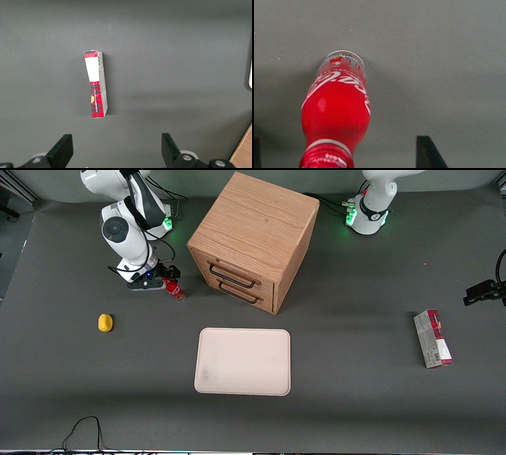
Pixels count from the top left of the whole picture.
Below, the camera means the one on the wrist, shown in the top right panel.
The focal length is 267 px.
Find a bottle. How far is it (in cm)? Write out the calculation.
Pixel: (334, 122)
Edge pixels: (302, 129), (365, 133)
Span in the image = √((365 - 302)² + (133 - 129)²) = 63 px
Real span ≈ 4.3 cm
Distance = focal length · real span / span in the image = 267 · 4.3 / 63 = 18.2 cm
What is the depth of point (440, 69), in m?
0.304
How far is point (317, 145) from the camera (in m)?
0.139
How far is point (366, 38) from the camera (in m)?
0.295
